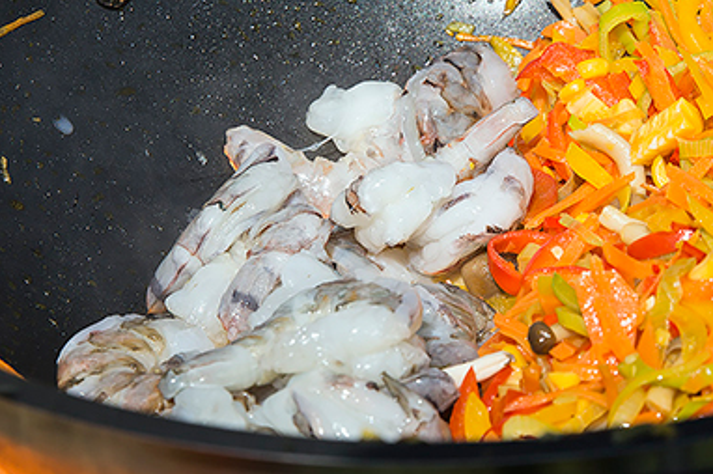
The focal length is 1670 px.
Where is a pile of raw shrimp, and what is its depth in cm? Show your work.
Location: (331, 267)
Edges: (152, 413), (532, 107)
Span in the image = √((532 − 152)² + (413 − 107)²) = 488 px
True span ≈ 12.0 cm
Depth = focal length × true span ÷ span in the image = 1670 × 12.0 ÷ 488 = 41.1 cm
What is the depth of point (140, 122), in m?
0.45
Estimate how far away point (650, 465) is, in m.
0.27
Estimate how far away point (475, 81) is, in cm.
44.1
